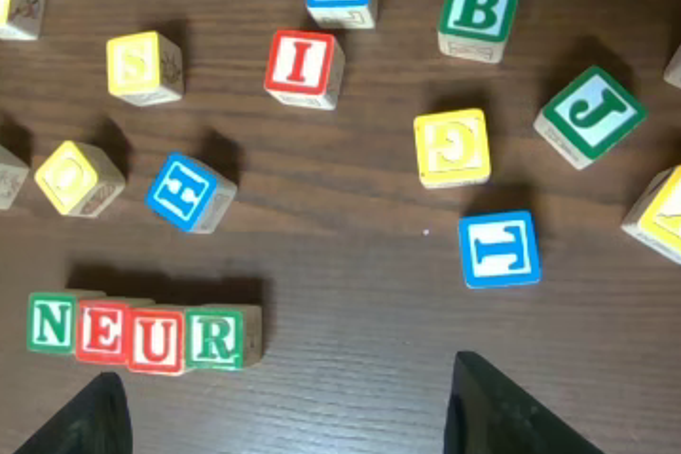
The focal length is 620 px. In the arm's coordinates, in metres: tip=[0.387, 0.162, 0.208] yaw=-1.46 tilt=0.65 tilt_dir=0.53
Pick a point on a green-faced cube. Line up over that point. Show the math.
Green-faced cube: pixel (590, 116)
Going straight down, the gripper lands at: (403, 330)
Gap right in the picture ≈ 0.083 m
Gap up in the picture ≈ 0.090 m
Picture right, in the arm's axes = (cos(yaw), sin(yaw)) = (cos(-1.46), sin(-1.46)) = (0.111, -0.994)
Picture up, in the arm's axes = (-sin(yaw), cos(yaw)) = (0.994, 0.111)
Move = gap right × picture right + gap up × picture up = 0.083 × (0.111, -0.994) + 0.090 × (0.994, 0.111) = (0.099, -0.073) m
New position = tip + move = (0.387, 0.162) + (0.099, -0.073) = (0.486, 0.089) m
Length of the move = √(0.099² + (-0.073)²) = 0.123 m
Already lined up (within 0.02 m)? 0.123 ≥ 0.02, so no
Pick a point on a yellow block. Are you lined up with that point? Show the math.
Yellow block: pixel (452, 133)
Going straight down, the gripper lands at: (403, 330)
Gap right in the picture ≈ 0.028 m
Gap up in the picture ≈ 0.087 m
Picture right, in the arm's axes = (cos(yaw), sin(yaw)) = (cos(-1.46), sin(-1.46)) = (0.111, -0.994)
Picture up, in the arm's axes = (-sin(yaw), cos(yaw)) = (0.994, 0.111)
Move = gap right × picture right + gap up × picture up = 0.028 × (0.111, -0.994) + 0.087 × (0.994, 0.111) = (0.090, -0.018) m
New position = tip + move = (0.387, 0.162) + (0.090, -0.018) = (0.477, 0.144) m
Length of the move = √(0.090² + (-0.018)²) = 0.092 m
Lined up (within 0.02 m)? 0.092 ≥ 0.02, so no
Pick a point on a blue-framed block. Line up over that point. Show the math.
Blue-framed block: pixel (515, 249)
Going straight down, the gripper lands at: (403, 330)
Gap right in the picture ≈ 0.050 m
Gap up in the picture ≈ 0.037 m
Picture right, in the arm's axes = (cos(yaw), sin(yaw)) = (cos(-1.46), sin(-1.46)) = (0.111, -0.994)
Picture up, in the arm's axes = (-sin(yaw), cos(yaw)) = (0.994, 0.111)
Move = gap right × picture right + gap up × picture up = 0.050 × (0.111, -0.994) + 0.037 × (0.994, 0.111) = (0.042, -0.046) m
New position = tip + move = (0.387, 0.162) + (0.042, -0.046) = (0.429, 0.116) m
Length of the move = √(0.042² + (-0.046)²) = 0.062 m
Already lined up (within 0.02 m)? 0.062 ≥ 0.02, so no
